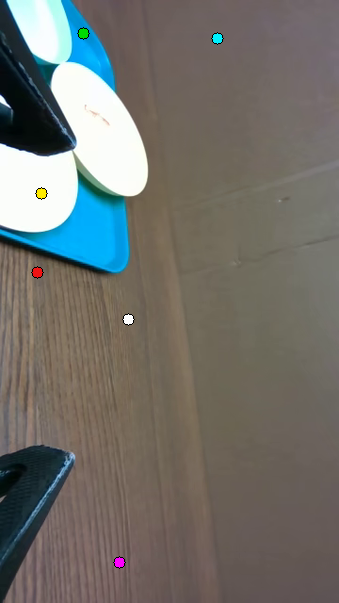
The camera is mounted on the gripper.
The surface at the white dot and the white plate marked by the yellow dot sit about 7.9 inches from each other.
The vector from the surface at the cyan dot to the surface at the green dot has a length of 14.9 inches.
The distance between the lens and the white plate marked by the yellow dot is 13.2 inches.
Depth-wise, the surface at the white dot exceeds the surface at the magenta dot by 4.5 inches.
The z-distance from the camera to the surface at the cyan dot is 27.8 inches.
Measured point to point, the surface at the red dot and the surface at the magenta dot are 12.9 inches apart.
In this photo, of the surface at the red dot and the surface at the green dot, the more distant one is the surface at the green dot.
